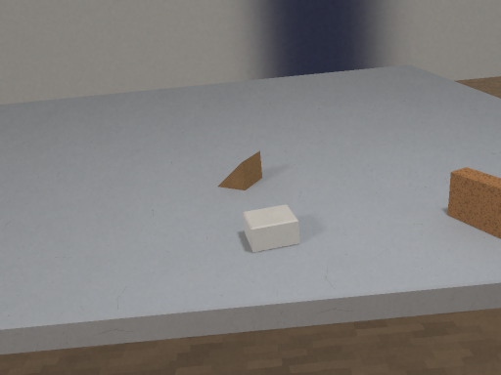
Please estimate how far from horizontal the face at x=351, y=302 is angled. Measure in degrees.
90 deg
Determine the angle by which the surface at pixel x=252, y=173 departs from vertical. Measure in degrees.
0 deg
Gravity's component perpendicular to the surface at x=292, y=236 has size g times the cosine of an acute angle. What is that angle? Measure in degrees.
90 deg
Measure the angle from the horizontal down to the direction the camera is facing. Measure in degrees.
22 deg
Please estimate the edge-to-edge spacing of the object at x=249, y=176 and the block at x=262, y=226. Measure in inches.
4.9in
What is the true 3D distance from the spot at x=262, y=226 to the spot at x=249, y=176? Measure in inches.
7.0in
